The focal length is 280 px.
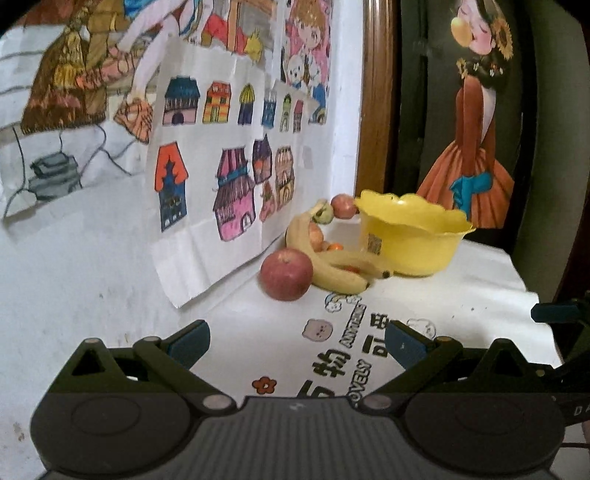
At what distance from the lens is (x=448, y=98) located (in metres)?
0.761

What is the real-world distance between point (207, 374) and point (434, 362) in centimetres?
21.5

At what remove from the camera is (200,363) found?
0.245m

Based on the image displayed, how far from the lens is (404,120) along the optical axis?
78.6 cm

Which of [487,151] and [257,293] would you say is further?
[487,151]

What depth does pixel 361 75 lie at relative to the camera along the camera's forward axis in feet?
1.922

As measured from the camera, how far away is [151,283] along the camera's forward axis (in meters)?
0.232

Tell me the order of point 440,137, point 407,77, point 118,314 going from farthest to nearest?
point 440,137, point 407,77, point 118,314

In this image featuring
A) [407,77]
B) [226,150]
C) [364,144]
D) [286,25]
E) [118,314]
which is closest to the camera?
[118,314]

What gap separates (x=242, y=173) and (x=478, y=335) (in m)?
0.373

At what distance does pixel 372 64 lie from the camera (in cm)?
56.0

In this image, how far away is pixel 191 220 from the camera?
26.9 cm

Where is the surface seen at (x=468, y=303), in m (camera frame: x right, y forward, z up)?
(0.265, 0.359, -0.074)

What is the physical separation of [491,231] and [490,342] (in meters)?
1.043

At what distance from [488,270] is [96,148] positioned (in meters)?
0.634

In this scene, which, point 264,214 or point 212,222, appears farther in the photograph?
point 264,214

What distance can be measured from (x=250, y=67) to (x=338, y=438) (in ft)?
1.166

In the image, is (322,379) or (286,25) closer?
(322,379)

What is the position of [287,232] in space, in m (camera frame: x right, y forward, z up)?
(-0.013, 0.405, 0.034)

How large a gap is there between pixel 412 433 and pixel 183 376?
63 millimetres

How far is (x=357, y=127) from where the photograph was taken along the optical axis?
2.146 feet

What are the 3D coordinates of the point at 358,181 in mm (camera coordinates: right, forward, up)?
(167, 705, 199)

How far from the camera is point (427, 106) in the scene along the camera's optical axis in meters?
0.771
